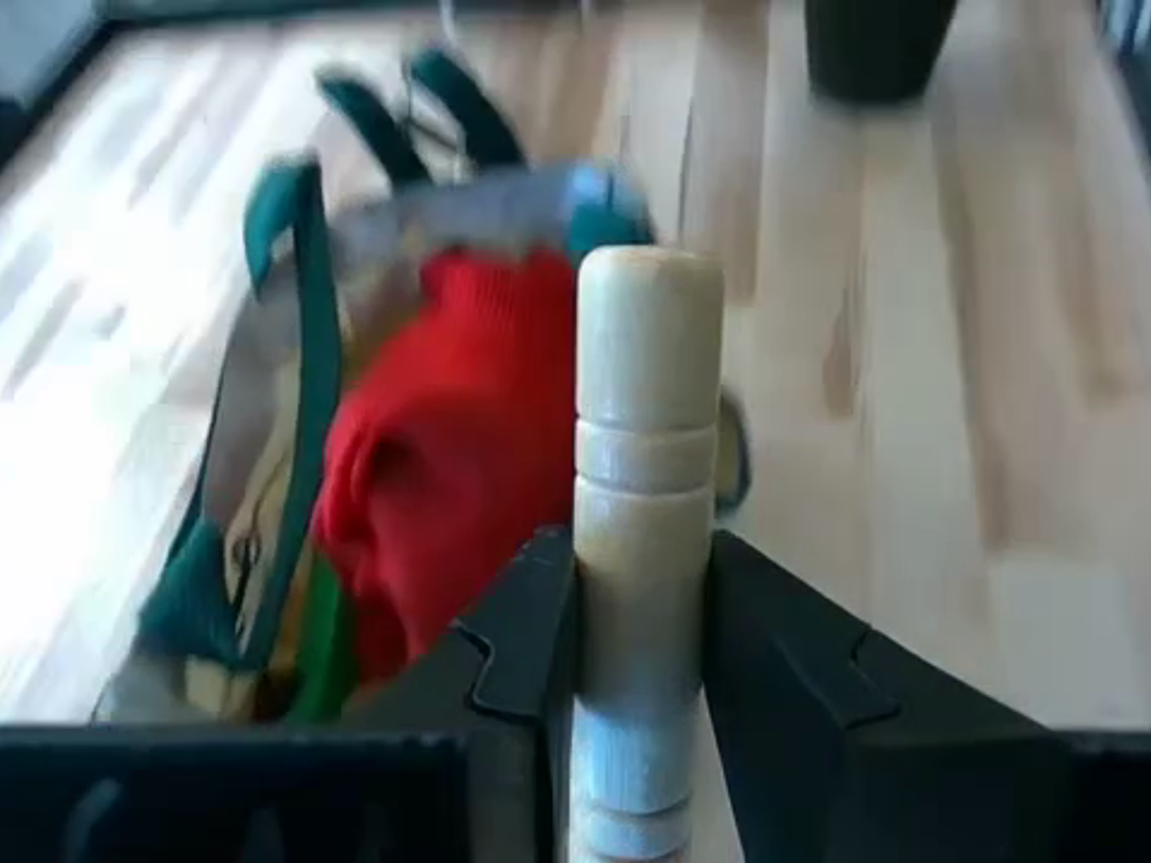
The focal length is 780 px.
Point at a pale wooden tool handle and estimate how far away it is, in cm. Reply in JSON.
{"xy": [652, 289], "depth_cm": 8.9}
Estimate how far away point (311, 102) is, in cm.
56.1
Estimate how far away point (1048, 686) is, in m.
0.267
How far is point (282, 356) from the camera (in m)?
0.228
